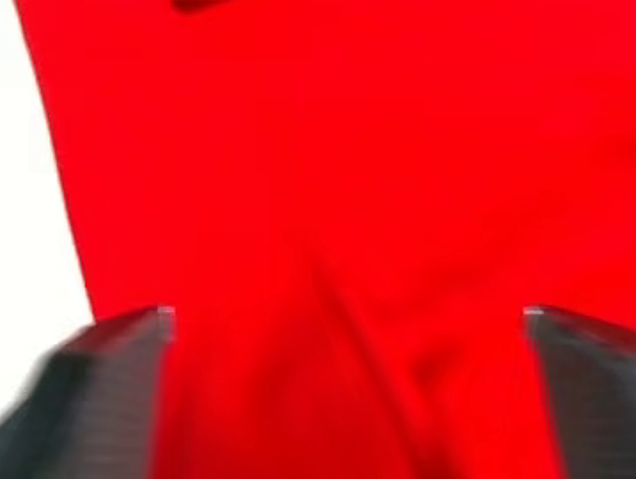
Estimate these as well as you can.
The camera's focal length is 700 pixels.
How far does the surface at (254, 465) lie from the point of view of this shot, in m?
It's about 0.168 m away.
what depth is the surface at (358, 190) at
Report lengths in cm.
I'd say 20.8 cm.
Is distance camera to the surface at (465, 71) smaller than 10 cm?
no
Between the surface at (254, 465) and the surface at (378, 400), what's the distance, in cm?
Around 3.4 cm.
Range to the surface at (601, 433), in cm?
That's 7.7 cm.
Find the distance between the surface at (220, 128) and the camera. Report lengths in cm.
23.1 cm or so.
